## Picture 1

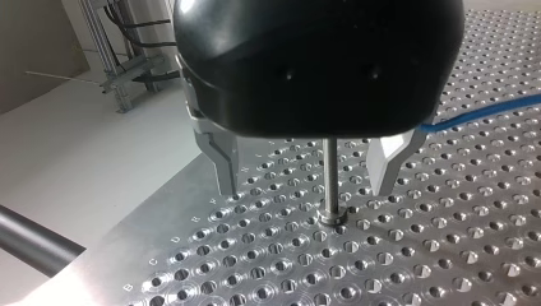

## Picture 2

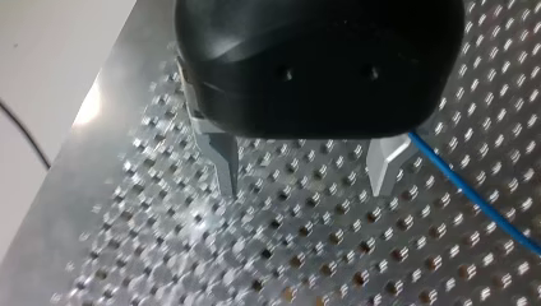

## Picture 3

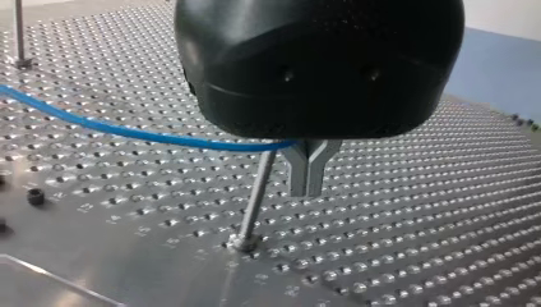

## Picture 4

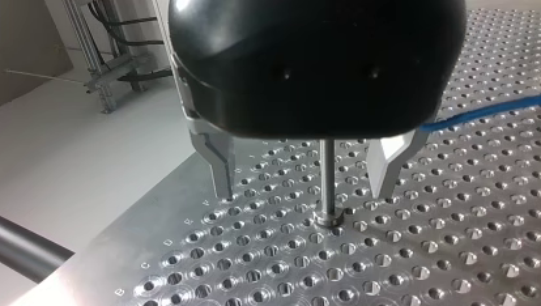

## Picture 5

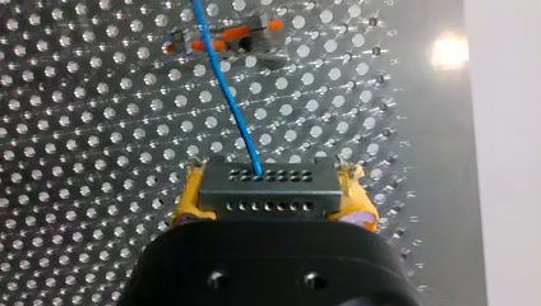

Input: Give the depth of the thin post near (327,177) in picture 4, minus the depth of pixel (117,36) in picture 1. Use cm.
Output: -169.2 cm.
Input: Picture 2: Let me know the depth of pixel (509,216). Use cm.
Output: 24.4 cm.
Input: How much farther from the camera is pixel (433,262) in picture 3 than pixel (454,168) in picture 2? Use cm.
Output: 4.3 cm.
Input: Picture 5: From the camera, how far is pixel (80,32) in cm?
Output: 30.1 cm.
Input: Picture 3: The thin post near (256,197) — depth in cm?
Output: 24.0 cm.
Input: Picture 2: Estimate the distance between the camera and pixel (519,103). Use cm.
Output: 27.0 cm.
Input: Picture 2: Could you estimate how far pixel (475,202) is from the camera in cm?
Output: 24.8 cm.
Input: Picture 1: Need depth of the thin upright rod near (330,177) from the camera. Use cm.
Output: 23.0 cm.
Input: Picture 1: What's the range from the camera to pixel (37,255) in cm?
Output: 29.6 cm.
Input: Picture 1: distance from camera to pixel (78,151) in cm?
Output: 170.0 cm.
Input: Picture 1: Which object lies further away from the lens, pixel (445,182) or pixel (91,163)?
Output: Pixel (91,163).
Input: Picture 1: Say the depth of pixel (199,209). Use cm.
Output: 27.1 cm.
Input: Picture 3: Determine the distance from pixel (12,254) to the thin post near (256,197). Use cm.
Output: 13.5 cm.
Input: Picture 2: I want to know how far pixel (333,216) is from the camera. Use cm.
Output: 25.4 cm.
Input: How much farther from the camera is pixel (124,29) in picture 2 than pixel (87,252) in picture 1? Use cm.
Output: 7.6 cm.
